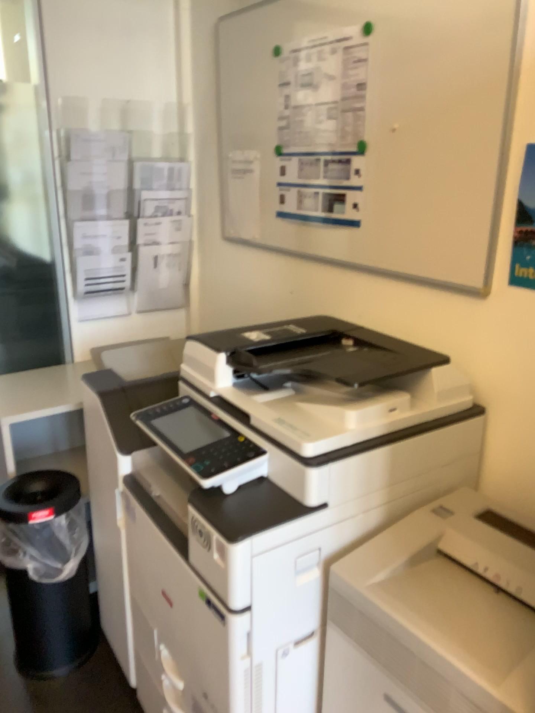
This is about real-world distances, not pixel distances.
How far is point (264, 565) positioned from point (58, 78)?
185 cm

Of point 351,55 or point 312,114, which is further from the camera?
point 312,114

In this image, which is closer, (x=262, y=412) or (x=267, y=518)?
(x=267, y=518)

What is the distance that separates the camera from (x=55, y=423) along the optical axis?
2.34m

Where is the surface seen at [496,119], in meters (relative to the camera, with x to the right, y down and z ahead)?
(0.48, -0.47, 1.22)

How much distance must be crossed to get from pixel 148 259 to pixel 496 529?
5.52 ft

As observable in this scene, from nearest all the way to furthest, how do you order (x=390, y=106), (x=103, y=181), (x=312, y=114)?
(x=390, y=106) → (x=312, y=114) → (x=103, y=181)

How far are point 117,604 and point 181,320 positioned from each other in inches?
46.4

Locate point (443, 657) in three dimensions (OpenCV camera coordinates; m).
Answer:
(0.28, 0.48, 0.92)

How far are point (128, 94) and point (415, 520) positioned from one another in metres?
1.85

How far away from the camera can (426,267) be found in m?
1.46

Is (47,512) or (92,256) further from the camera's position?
(92,256)

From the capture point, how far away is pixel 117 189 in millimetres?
2207

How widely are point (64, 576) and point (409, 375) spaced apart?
1247 millimetres

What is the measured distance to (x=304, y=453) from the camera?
112 cm

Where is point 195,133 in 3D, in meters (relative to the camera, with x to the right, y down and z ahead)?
(-0.28, -0.85, 2.33)

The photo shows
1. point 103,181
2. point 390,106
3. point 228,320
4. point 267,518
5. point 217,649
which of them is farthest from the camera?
point 228,320

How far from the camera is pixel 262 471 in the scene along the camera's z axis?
47.3 inches

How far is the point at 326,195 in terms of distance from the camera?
5.70ft

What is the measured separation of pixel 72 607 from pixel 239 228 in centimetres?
141

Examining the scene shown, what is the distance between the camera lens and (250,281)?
2.21 metres

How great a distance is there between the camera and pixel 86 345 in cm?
235

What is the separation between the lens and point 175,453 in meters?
1.52
